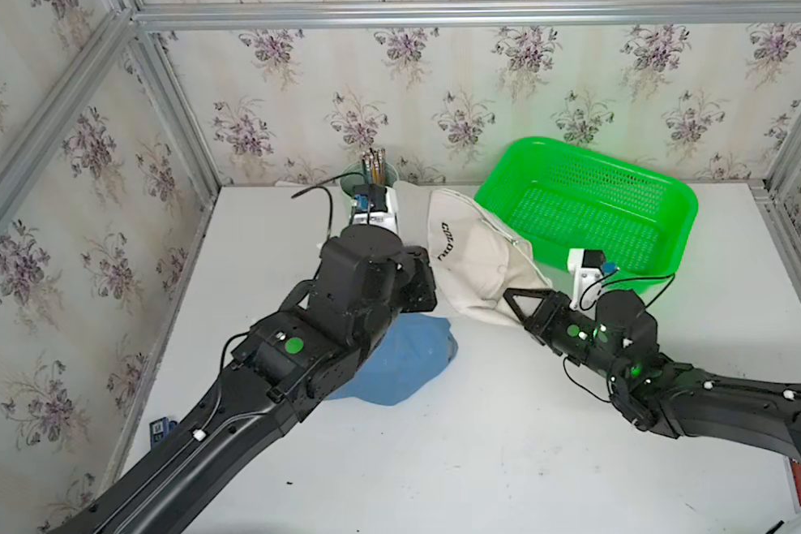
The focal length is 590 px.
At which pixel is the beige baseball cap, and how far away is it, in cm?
(476, 260), 86.0 cm
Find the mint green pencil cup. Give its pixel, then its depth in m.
(362, 195), 0.604 m
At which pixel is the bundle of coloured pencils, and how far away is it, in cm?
(374, 161), 102.2 cm
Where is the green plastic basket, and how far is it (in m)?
(640, 225), 1.159 m
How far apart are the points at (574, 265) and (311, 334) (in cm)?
40.2
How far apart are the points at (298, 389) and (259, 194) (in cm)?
83.7
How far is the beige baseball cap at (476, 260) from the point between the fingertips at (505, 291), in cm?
6.4
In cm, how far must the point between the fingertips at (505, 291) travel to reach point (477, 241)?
8.6
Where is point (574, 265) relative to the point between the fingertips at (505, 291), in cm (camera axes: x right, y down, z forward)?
9.1, -3.8, -3.8
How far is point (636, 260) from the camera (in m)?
1.11
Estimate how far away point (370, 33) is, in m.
1.02
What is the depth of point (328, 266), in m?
0.51
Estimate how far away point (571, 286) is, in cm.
78.2
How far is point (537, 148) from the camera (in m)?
1.18
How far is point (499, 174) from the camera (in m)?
1.14
